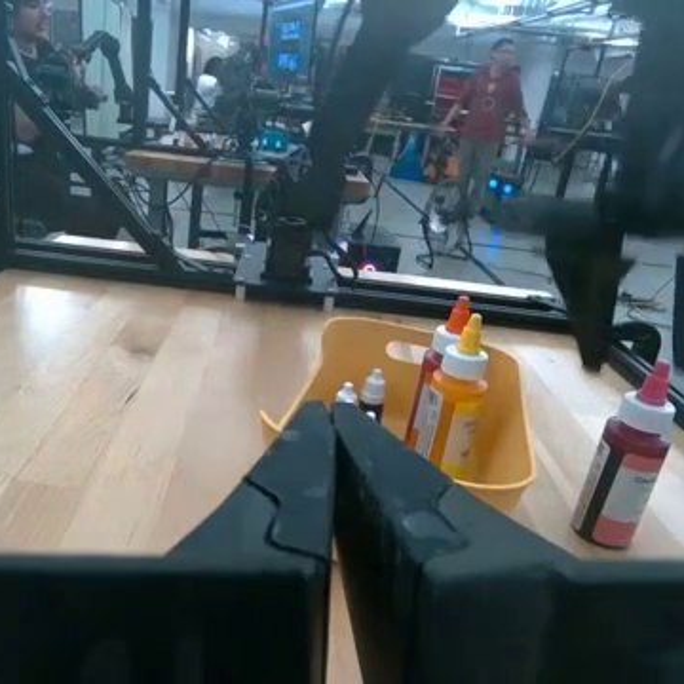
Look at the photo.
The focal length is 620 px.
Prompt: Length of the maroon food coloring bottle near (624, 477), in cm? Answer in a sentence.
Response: The span of the maroon food coloring bottle near (624, 477) along its longest direction is 11.9 cm.

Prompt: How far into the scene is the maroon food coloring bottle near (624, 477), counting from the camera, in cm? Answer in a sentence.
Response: The maroon food coloring bottle near (624, 477) lies at roughly 36.3 cm from the camera.

